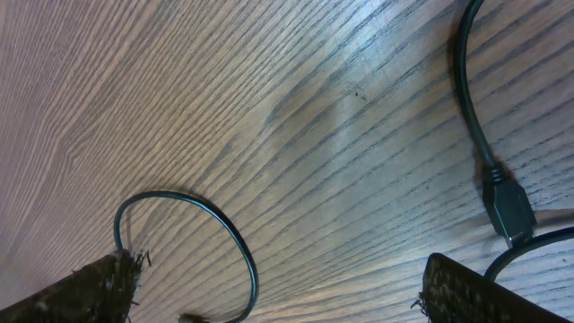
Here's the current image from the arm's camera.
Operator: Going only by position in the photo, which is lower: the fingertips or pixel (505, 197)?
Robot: The fingertips are lower in the photo.
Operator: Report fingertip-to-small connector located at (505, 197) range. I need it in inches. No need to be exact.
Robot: The gap is 4 in.
